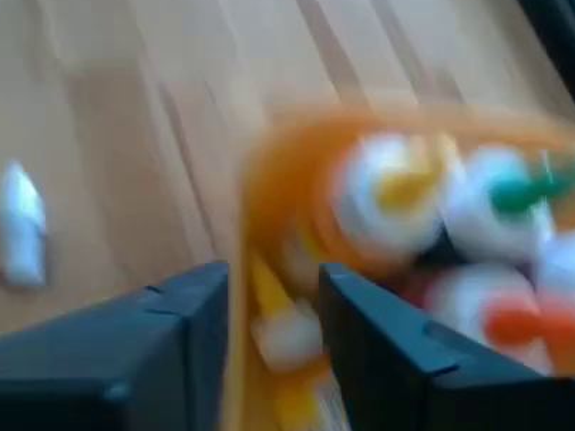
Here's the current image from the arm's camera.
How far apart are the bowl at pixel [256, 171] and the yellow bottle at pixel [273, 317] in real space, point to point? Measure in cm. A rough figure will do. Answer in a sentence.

A straight line from the bowl at pixel [256, 171] to the yellow bottle at pixel [273, 317] would be 6 cm long.

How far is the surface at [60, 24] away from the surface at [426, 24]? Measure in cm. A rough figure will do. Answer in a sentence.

A straight line from the surface at [60, 24] to the surface at [426, 24] would be 20 cm long.

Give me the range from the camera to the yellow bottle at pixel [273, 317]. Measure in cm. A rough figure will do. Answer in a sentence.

Seen from the camera, the yellow bottle at pixel [273, 317] lies at a depth of 17 cm.

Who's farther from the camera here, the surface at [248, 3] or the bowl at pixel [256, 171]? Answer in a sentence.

Of the two, the surface at [248, 3] and the bowl at pixel [256, 171], the farther is the surface at [248, 3].

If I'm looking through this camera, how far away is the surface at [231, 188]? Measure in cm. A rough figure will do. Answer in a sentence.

The camera is separated from the surface at [231, 188] by 22 cm.

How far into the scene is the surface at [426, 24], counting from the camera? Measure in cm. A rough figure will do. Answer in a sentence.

The surface at [426, 24] lies at roughly 28 cm from the camera.

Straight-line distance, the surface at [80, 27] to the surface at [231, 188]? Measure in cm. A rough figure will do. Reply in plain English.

Straight-line distance, the surface at [80, 27] to the surface at [231, 188]: 11 cm.

